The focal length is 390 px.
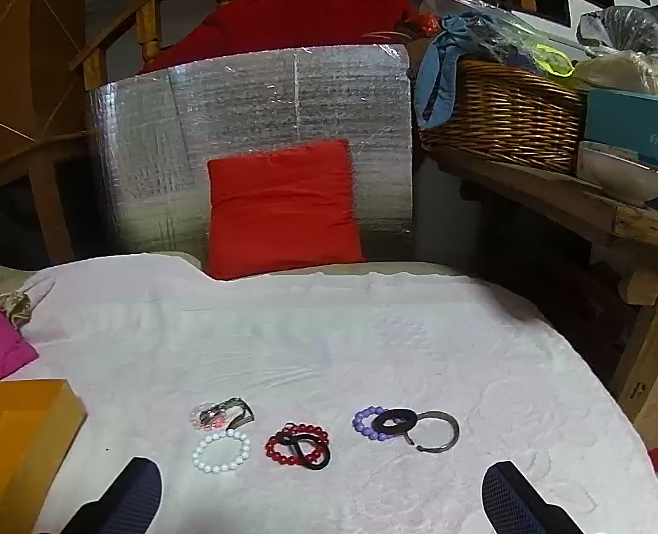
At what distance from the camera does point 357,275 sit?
2.724 feet

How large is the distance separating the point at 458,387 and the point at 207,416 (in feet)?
1.051

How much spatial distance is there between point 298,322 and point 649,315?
2.010ft

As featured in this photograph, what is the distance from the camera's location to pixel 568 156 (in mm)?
684

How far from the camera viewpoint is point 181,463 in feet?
1.181

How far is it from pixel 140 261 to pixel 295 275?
0.371 m

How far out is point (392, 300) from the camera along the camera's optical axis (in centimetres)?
70.1

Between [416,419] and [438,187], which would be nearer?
[416,419]

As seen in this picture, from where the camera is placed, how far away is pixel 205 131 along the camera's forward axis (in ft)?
3.582

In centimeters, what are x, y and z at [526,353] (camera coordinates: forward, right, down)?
(52.4, 30.1, 11.9)

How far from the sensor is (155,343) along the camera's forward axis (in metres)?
0.610

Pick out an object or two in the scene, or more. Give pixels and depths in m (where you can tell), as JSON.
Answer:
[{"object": "black ring", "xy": [378, 423]}, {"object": "white bead bracelet", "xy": [221, 451]}, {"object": "red cushion", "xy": [284, 206], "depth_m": 1.029}, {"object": "grey ring", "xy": [433, 431]}, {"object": "wooden table", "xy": [628, 219], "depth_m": 0.381}]

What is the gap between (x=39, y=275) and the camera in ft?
2.684

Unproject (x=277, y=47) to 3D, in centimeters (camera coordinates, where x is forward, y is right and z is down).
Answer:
(100.4, -14.0, -65.7)

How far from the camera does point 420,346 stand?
0.556m

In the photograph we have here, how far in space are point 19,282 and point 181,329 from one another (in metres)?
0.604

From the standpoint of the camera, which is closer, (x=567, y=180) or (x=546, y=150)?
(x=567, y=180)

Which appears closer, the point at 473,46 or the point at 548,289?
the point at 473,46
